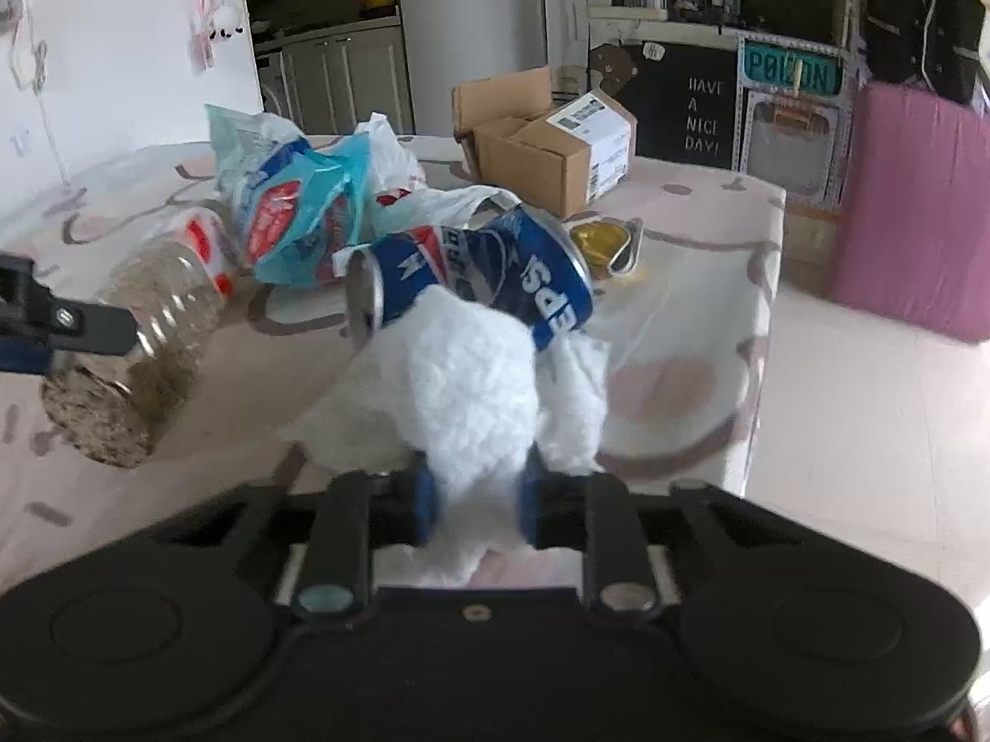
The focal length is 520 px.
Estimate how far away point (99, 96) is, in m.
0.812
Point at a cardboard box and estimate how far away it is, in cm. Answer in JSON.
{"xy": [560, 159], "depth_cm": 31.1}
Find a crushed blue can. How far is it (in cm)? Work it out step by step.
Location: (518, 265)
Opposite edges: (347, 274), (591, 278)
Span in the image = sqrt((591 - 347)^2 + (278 - 274)^2) = 244 px
True span: about 9.9 cm
Distance from the camera = focal length * true span / span in the image = 520 * 9.9 / 244 = 21.1 cm
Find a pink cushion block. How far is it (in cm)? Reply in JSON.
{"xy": [895, 246], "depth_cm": 123.1}
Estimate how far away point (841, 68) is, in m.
1.236
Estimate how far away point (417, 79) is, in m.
2.148
